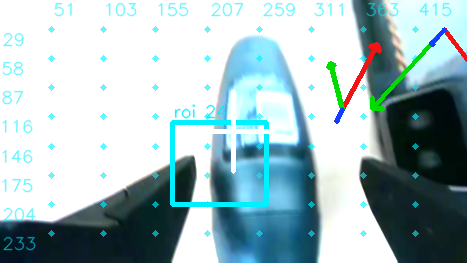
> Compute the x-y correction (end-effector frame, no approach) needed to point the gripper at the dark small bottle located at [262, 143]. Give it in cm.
0.8 cm left / 2.1 cm up
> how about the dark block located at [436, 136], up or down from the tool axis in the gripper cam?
up
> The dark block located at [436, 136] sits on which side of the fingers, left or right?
right
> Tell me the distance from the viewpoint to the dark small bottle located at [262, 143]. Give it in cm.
8.3 cm
